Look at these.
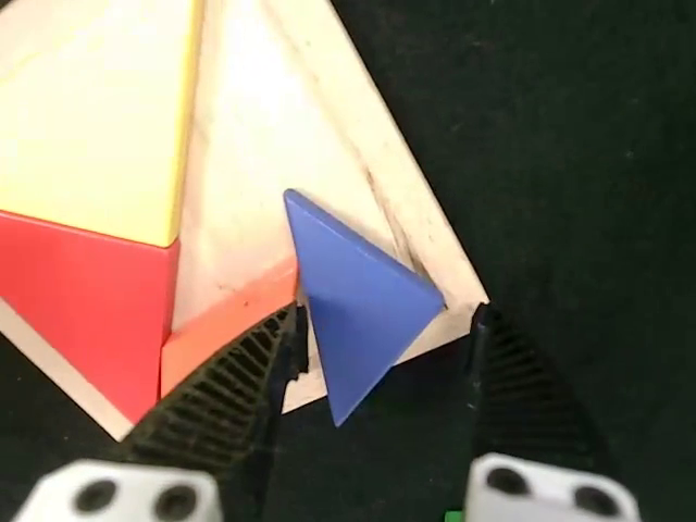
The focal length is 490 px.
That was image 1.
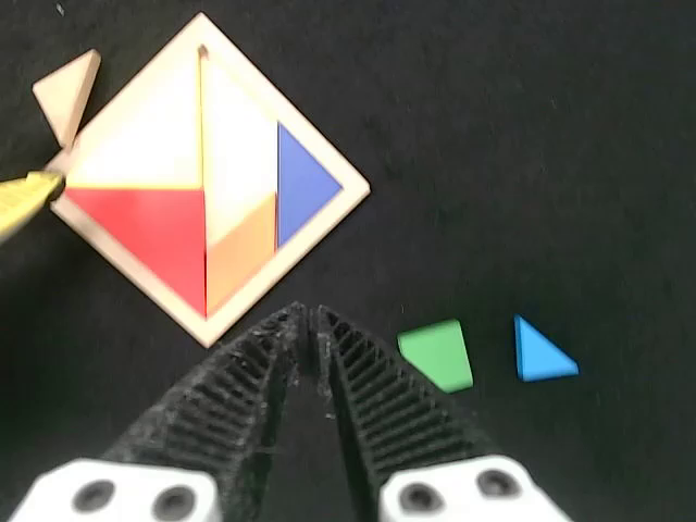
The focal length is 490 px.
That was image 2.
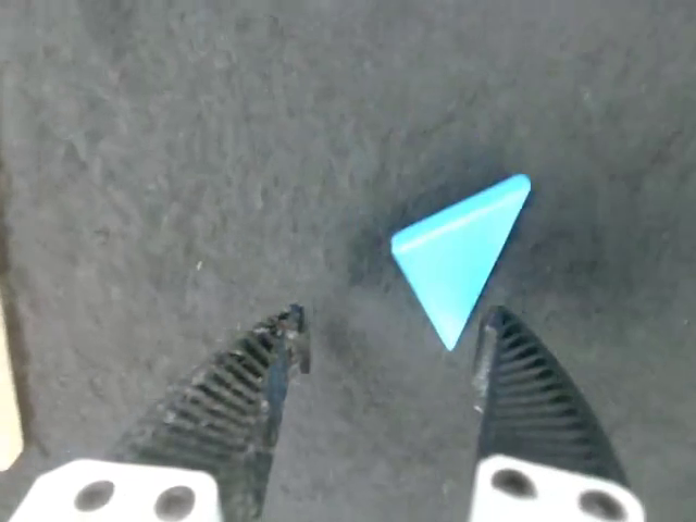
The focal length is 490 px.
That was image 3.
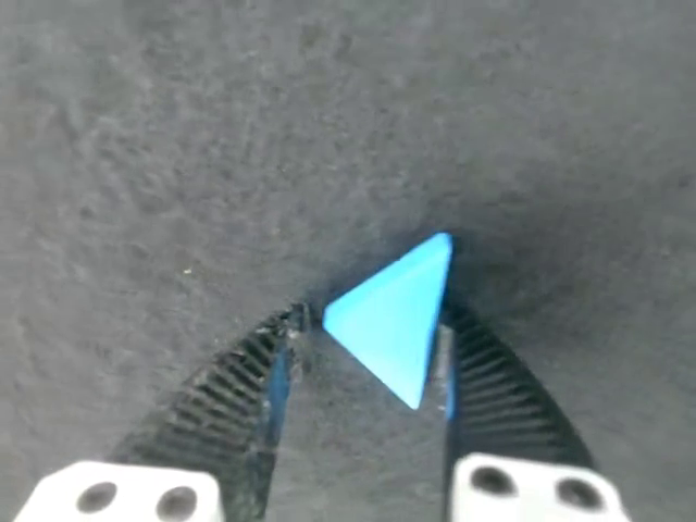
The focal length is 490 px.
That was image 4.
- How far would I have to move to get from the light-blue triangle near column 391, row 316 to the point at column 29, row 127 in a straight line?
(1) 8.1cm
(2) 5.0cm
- 1
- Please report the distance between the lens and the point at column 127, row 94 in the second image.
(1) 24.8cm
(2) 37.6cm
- 1
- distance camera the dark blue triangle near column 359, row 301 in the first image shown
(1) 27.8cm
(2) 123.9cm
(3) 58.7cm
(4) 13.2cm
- 4
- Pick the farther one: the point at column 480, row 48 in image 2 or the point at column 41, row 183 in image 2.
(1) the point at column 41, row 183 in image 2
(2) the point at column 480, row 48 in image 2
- 2
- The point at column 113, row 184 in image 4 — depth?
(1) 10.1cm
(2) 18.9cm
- 1
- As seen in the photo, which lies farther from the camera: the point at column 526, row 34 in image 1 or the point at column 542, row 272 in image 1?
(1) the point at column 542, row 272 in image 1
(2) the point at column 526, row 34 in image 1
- 1
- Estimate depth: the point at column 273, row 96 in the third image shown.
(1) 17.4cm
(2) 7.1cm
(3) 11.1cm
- 3
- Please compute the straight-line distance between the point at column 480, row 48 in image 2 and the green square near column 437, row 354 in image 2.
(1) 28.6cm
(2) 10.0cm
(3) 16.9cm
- 3
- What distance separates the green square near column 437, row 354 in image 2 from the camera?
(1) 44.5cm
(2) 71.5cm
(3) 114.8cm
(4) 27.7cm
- 4
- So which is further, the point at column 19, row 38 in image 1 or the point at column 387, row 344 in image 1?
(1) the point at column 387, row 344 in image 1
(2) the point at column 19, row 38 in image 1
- 1
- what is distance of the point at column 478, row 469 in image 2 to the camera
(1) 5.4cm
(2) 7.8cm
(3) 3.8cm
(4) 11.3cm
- 2
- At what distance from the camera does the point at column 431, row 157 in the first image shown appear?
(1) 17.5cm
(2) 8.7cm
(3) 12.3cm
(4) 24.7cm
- 3
